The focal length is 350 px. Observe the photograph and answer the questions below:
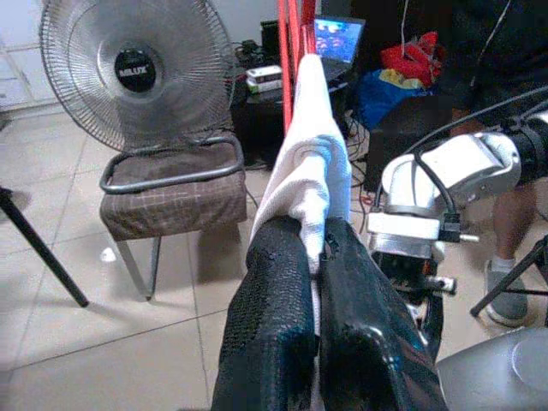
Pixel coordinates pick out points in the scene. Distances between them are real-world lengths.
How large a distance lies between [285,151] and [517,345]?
395 mm

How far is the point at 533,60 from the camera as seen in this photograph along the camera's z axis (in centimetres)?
84.6

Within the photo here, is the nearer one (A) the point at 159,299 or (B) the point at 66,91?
(B) the point at 66,91

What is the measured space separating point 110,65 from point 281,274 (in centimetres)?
96.5

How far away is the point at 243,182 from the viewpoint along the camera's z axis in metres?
1.04

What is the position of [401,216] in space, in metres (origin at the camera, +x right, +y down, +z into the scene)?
(0.110, 0.011, 0.313)

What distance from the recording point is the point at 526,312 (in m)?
1.06

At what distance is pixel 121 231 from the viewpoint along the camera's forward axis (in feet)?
3.29

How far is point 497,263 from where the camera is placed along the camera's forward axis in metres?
1.15

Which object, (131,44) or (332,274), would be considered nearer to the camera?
(332,274)

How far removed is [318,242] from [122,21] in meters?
0.95

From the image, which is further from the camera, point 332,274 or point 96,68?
point 96,68

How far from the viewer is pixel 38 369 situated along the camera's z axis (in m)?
1.05

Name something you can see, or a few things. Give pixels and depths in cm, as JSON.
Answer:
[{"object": "fan", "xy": [129, 72], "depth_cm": 86.2}]

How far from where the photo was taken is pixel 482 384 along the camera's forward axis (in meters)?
0.36

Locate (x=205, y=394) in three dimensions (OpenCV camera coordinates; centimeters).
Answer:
(-20.5, 53.0, 96.2)

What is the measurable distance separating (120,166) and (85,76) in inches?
11.94

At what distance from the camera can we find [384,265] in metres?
0.30
